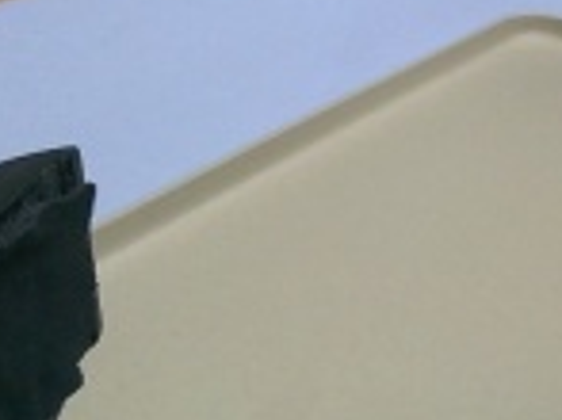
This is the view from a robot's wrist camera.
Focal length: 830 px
(1) Which is the closer of the two, the tray seen at (529, 326) or the spot at pixel (403, 78)?
Solution: the tray seen at (529, 326)
(2) Which is the closer of the two, the spot at pixel (514, 311) or the spot at pixel (265, 204)?
Solution: the spot at pixel (514, 311)
(3) Which is the closer of the two, the spot at pixel (525, 124) or the spot at pixel (154, 372)?
Solution: the spot at pixel (154, 372)
